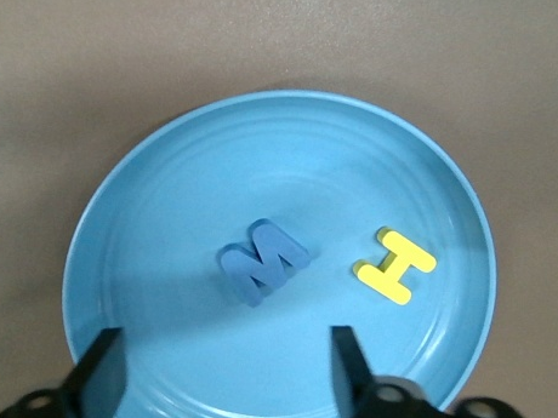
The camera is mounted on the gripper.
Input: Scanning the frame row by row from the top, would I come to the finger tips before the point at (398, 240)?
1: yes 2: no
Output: 2
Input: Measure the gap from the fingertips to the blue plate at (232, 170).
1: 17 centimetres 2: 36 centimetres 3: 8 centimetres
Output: 3
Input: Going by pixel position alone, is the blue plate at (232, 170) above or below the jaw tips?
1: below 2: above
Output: 2
